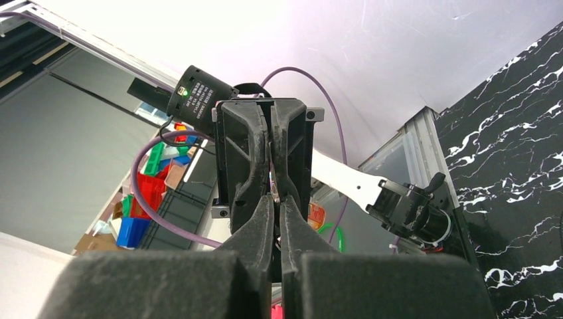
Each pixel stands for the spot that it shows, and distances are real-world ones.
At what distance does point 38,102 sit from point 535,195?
3721 millimetres

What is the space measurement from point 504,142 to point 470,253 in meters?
0.196

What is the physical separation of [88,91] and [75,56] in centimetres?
50.1

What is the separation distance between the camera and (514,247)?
0.395m

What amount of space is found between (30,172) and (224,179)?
318.5 cm

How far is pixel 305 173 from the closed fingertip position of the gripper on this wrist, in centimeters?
7.0

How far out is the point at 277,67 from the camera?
0.686m

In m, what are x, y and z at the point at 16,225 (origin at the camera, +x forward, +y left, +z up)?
(2.326, 2.169, -0.515)

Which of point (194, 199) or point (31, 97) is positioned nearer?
point (194, 199)

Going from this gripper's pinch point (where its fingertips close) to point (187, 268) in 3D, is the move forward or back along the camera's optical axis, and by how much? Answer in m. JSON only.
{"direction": "back", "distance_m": 0.116}

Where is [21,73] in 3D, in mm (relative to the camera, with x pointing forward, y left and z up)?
(2836, 2592, 885)

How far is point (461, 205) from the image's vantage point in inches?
19.60

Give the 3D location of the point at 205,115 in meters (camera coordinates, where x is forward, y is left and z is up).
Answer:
(0.264, 0.070, 0.043)

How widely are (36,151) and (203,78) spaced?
10.538 ft

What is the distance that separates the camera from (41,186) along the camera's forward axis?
2.515 meters

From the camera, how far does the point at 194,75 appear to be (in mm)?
262

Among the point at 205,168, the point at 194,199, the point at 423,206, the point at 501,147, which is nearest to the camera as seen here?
the point at 423,206

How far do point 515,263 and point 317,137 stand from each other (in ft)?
1.717

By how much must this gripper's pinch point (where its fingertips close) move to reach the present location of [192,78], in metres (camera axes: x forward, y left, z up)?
(0.112, 0.080, 0.096)

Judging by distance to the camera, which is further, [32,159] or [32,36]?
[32,36]

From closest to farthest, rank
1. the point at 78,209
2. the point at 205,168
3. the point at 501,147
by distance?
the point at 501,147, the point at 205,168, the point at 78,209

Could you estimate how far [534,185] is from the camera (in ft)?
1.337

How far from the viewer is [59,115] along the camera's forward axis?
9.285 ft

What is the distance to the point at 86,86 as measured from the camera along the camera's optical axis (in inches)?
120.93

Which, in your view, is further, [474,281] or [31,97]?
[31,97]

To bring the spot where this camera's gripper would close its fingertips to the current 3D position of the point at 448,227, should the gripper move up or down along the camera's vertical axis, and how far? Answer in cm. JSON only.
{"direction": "down", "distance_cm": 9.1}

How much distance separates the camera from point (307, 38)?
623mm
